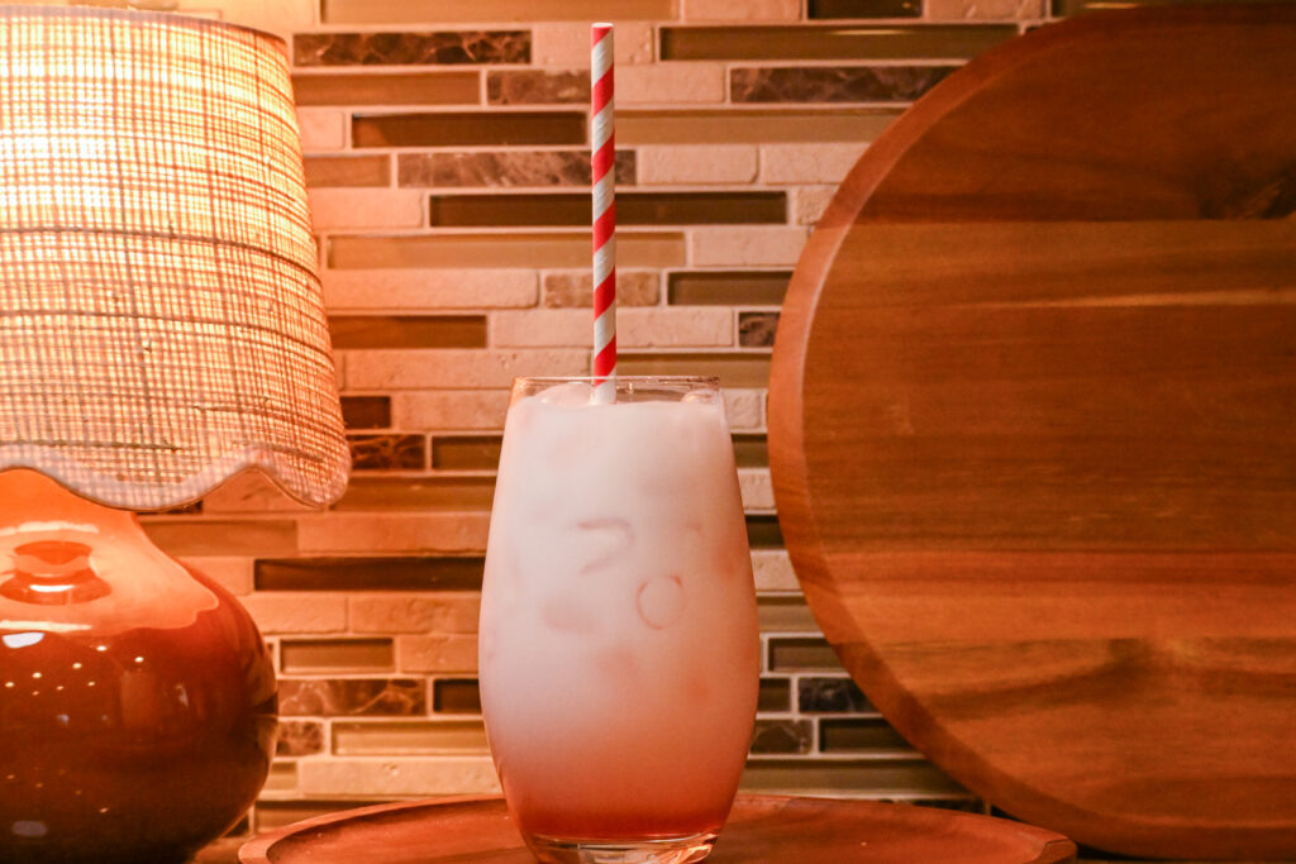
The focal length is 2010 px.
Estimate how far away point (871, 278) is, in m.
0.761
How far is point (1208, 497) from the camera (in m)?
0.764
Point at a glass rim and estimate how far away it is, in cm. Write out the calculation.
Position in the image: (616, 380)
Endpoints: (514, 380), (718, 380)
Size in the image = 718 - 514 = 204 px
True size ~ 6.3 cm
Depth = focal length * true size / size in the image = 2010 * 6.3 / 204 = 62.1 cm
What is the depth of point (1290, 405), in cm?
76.6
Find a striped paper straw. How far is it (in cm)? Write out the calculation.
Position in the image: (603, 210)
Endpoints: (600, 23), (608, 399)
Size in the image = sqrt((608 - 600)**2 + (399 - 23)**2) = 376 px
True size ~ 11.5 cm
Depth = focal length * true size / size in the image = 2010 * 11.5 / 376 = 61.5 cm
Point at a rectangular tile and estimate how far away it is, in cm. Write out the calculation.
Position in the image: (499, 252)
Endpoints: (328, 252), (684, 249)
Size in the image = sqrt((684 - 328)**2 + (252 - 249)**2) = 356 px
True size ~ 14.3 cm
Depth = focal length * true size / size in the image = 2010 * 14.3 / 356 = 80.7 cm
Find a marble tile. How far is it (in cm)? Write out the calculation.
Position in the image: (505, 168)
Endpoints: (396, 168), (633, 166)
Size in the image = sqrt((633 - 396)**2 + (168 - 166)**2) = 237 px
True size ~ 9.5 cm
Depth = focal length * true size / size in the image = 2010 * 9.5 / 237 = 80.6 cm
